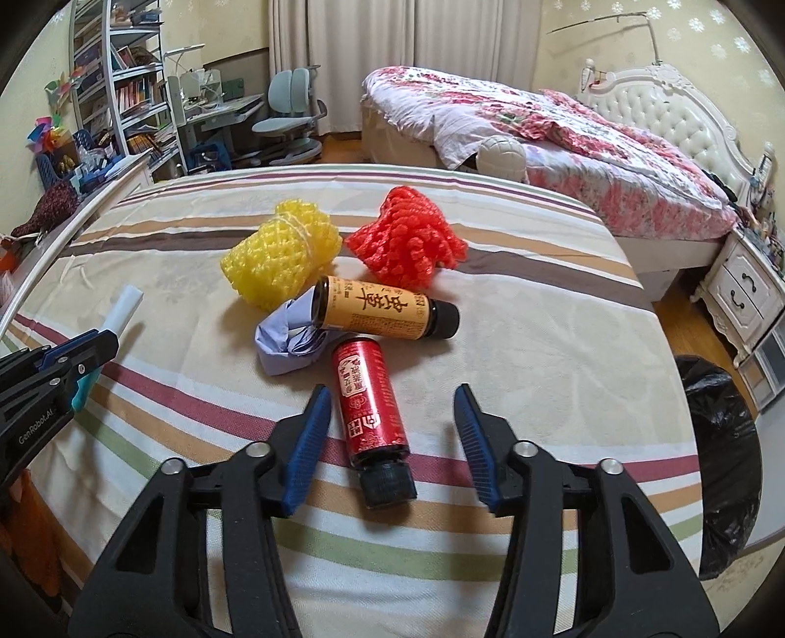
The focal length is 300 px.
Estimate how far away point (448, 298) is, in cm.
17.8
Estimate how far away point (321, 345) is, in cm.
13.3
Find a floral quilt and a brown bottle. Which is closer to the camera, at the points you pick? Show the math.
Floral quilt: pixel (560, 153), depth ≈ 50.4 cm
Brown bottle: pixel (344, 304), depth ≈ 12.1 cm
Comparison: 12.1 < 50.4
Answer: brown bottle
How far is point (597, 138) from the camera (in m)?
0.630
